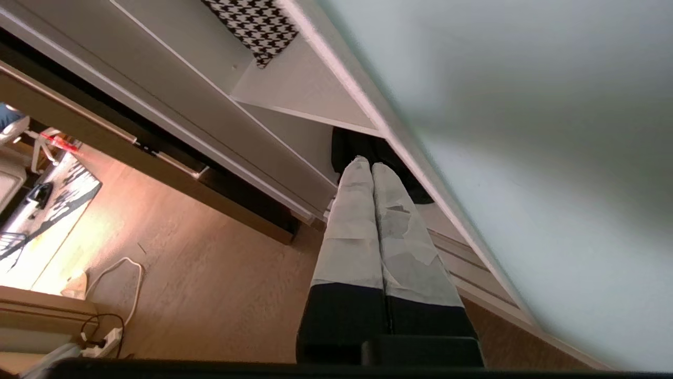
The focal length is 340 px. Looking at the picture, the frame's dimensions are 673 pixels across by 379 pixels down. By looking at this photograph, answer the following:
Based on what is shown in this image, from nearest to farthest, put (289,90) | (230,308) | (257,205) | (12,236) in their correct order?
(289,90) → (257,205) → (230,308) → (12,236)

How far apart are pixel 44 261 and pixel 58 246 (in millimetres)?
164

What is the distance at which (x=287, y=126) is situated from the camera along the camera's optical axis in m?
0.844

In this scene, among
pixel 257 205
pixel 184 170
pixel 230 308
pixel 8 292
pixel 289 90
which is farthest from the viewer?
pixel 8 292

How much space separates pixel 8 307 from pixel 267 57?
1557 millimetres

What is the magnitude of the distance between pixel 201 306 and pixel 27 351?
84.2 centimetres

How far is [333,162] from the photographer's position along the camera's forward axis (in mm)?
952

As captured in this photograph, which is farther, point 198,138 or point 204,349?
point 204,349

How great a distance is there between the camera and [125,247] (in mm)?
1796

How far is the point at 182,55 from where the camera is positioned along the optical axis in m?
0.638

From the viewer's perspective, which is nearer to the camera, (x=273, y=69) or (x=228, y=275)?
(x=273, y=69)

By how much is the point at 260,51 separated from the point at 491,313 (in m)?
0.752

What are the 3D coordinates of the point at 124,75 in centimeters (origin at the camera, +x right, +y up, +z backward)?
(-38.2, 20.7, -59.7)

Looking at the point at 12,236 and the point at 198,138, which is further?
the point at 12,236

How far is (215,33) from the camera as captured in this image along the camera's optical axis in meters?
0.666

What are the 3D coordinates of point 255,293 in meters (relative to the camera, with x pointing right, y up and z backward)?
(-0.282, -0.352, -1.152)

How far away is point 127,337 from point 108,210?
1.016 meters

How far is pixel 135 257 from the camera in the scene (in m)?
1.687

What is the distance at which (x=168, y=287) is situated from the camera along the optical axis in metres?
1.439

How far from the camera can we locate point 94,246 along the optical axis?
2007 mm

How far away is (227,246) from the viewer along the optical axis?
4.407ft

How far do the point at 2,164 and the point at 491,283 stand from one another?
404.9 cm

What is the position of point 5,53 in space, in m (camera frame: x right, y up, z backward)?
(-0.674, 0.277, -0.677)
